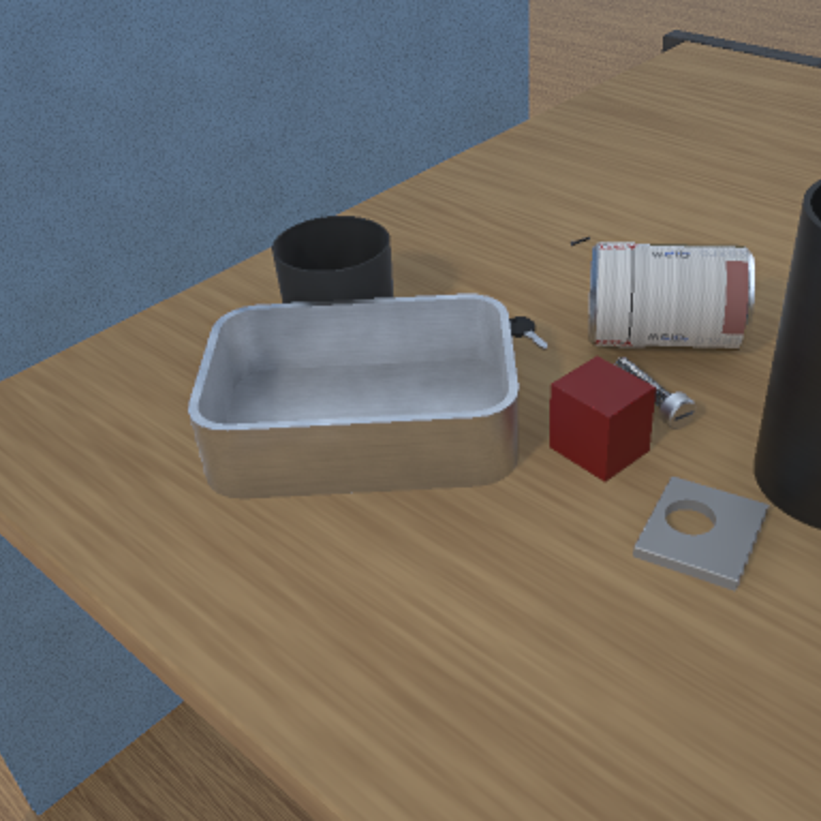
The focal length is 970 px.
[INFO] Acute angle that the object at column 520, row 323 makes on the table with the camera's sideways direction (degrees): 62
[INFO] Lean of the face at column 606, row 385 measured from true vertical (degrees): 90
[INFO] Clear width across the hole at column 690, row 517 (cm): 2.9
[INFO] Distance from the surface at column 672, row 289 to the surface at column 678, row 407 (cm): 8.8
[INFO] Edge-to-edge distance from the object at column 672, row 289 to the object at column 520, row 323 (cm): 3.0
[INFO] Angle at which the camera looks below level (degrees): 38
